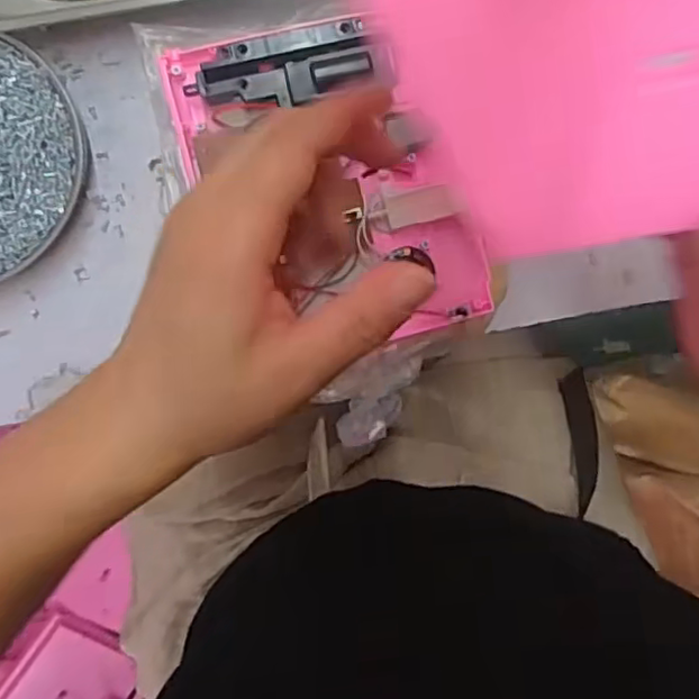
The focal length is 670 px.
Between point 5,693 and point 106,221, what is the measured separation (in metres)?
0.751

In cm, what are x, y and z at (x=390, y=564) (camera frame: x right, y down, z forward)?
(3.5, 15.6, 55.2)

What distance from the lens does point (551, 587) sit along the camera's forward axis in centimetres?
56.3

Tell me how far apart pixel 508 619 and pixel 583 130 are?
0.475 metres

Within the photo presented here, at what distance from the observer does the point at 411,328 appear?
1.143 ft

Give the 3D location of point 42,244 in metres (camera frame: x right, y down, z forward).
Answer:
(-0.154, -0.057, 0.353)

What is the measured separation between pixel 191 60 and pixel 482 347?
276 millimetres

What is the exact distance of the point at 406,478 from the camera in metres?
0.469

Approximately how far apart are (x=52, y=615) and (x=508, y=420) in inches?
26.93

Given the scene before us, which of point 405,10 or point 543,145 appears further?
point 543,145

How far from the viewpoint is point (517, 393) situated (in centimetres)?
48.5

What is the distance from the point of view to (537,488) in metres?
0.465

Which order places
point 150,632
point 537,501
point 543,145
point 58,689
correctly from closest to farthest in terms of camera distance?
point 543,145 → point 537,501 → point 150,632 → point 58,689

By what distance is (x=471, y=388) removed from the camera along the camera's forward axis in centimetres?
47.6

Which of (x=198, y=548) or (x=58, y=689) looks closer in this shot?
(x=198, y=548)

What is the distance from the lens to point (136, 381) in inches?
9.43

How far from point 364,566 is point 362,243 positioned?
0.302m

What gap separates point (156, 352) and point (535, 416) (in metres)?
0.323

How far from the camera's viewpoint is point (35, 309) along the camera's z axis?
1.239 ft

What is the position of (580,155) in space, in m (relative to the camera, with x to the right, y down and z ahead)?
(0.065, -0.054, 0.175)

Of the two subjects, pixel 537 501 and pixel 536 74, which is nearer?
pixel 536 74

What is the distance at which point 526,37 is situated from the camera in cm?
14.9

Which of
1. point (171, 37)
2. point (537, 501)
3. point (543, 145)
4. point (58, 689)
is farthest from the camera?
point (58, 689)
